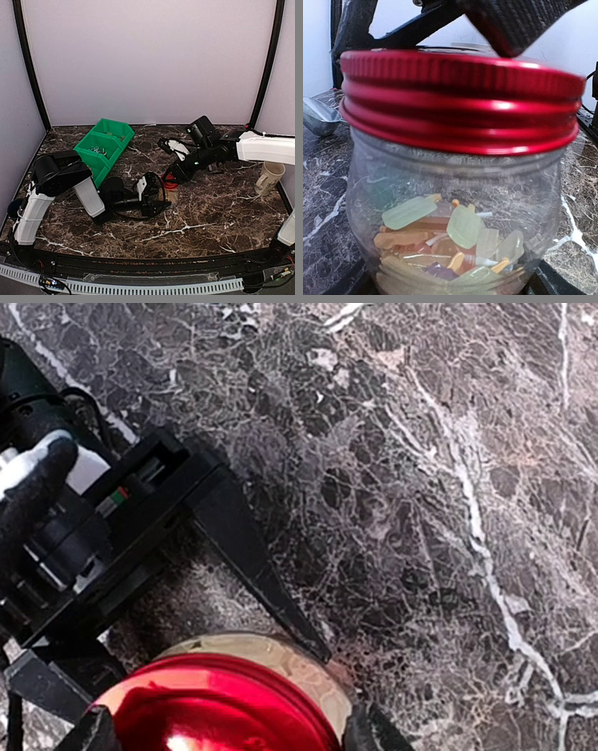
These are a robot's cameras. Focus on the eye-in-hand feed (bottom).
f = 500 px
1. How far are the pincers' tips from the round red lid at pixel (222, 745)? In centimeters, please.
0.4
